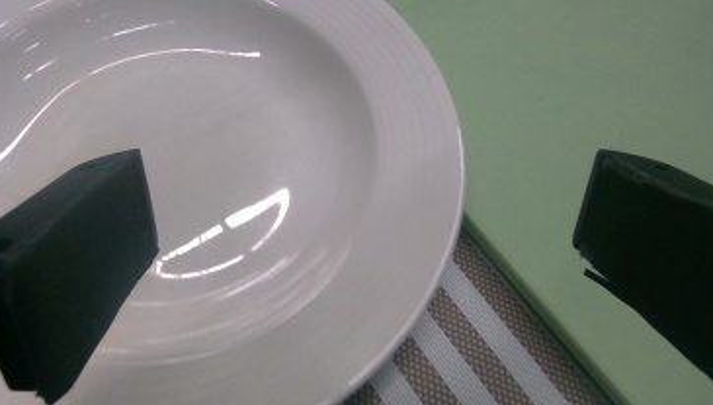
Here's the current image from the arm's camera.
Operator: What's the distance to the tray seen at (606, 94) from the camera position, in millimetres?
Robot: The tray seen at (606, 94) sits about 228 millimetres away.
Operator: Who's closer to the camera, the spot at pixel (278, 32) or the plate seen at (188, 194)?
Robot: Pretty sure it's the plate seen at (188, 194).
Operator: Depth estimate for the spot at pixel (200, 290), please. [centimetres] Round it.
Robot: Close to 15 centimetres.
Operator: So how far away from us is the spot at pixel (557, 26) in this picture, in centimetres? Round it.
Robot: The depth is 25 centimetres.
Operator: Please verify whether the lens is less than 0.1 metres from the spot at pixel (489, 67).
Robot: no
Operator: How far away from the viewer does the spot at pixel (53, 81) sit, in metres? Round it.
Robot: Its depth is about 0.17 metres.
